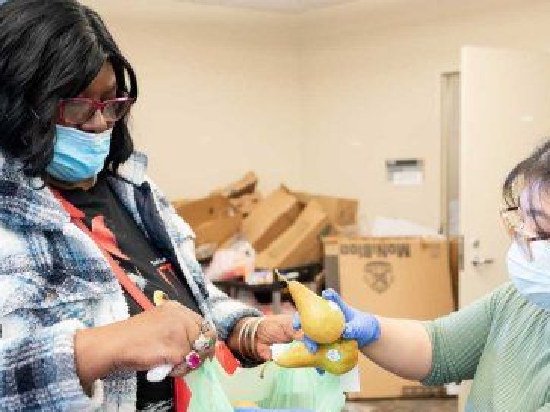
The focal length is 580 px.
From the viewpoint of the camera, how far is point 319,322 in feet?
3.52

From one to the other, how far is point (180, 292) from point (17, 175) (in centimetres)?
39

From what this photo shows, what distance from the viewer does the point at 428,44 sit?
390 cm

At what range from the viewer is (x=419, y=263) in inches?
133

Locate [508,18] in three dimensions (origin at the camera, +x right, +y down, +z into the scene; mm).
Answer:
(1416, -1136, 3490)

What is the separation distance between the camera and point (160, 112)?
4.02 metres

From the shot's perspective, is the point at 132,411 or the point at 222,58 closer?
the point at 132,411

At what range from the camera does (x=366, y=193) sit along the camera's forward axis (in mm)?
4425

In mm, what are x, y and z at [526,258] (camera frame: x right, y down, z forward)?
(441, 93, 1007)

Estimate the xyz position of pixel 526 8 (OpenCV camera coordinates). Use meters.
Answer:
(1.49, -1.17, 3.40)

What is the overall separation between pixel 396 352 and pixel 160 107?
3.16 meters

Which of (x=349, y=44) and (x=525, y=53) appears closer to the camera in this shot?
(x=525, y=53)

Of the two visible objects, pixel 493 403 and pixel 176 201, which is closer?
pixel 493 403

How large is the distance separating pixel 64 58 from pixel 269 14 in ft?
12.3

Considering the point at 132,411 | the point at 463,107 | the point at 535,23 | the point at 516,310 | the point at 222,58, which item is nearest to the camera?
the point at 132,411

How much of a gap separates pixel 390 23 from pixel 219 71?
50.6 inches

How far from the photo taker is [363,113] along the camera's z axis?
4.37 meters

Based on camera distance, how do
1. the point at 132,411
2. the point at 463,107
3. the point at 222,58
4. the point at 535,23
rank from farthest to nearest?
the point at 222,58 > the point at 535,23 > the point at 463,107 > the point at 132,411

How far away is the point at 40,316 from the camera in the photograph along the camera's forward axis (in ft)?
2.91

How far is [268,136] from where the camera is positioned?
15.3 ft

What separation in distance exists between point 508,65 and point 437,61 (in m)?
0.96

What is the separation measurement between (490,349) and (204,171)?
11.0 feet

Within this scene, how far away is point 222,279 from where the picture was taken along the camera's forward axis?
3606mm
